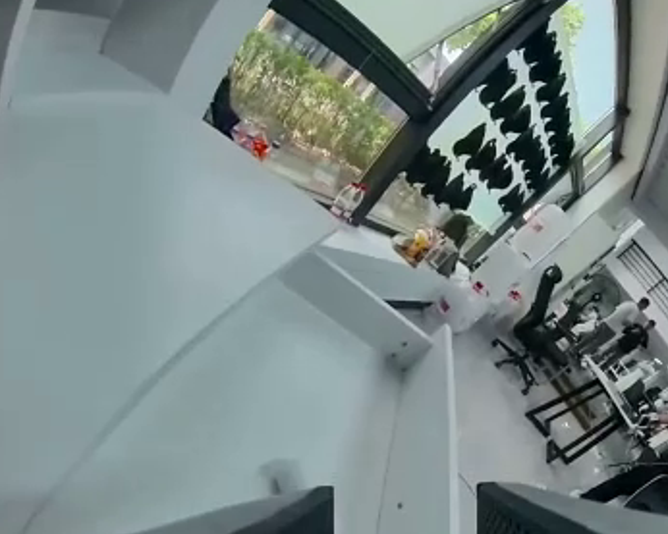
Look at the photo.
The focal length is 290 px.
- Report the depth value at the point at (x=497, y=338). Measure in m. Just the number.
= 2.707
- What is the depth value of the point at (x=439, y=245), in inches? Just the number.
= 74.5
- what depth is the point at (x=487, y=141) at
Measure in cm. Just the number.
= 169.5
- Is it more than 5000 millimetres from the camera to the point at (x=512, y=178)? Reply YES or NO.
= NO
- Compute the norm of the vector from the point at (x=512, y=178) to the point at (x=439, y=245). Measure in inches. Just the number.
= 36.5
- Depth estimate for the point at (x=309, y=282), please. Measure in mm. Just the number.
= 485
